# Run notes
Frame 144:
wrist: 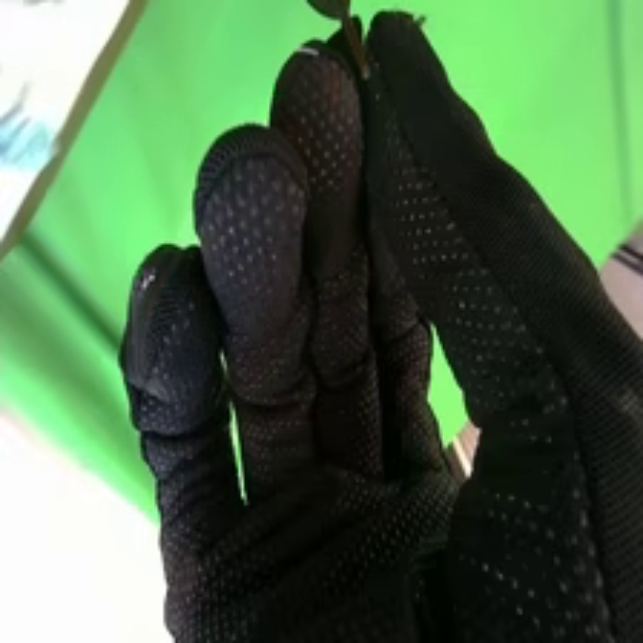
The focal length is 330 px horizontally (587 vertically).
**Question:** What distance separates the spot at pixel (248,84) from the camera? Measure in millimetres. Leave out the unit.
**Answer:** 752

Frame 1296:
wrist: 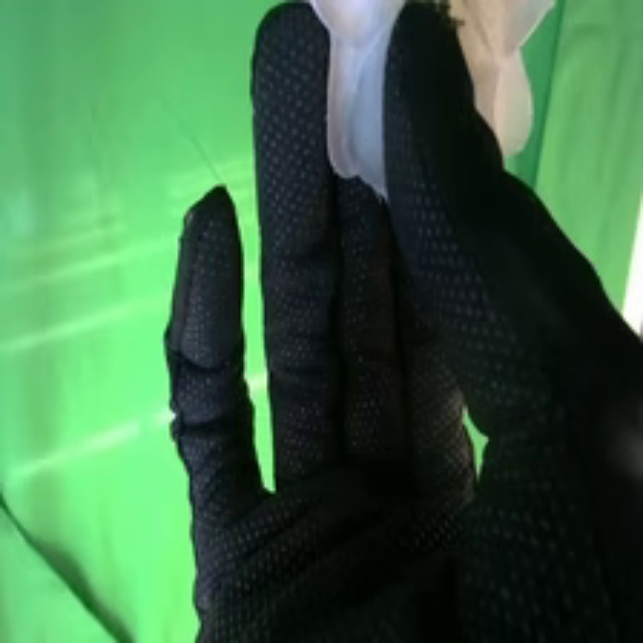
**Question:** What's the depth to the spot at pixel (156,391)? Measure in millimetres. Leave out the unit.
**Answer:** 699

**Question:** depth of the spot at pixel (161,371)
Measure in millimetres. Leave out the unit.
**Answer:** 693

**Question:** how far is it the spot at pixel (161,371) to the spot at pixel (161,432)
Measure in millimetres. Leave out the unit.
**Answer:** 81

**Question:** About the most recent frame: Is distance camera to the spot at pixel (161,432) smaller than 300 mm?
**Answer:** No

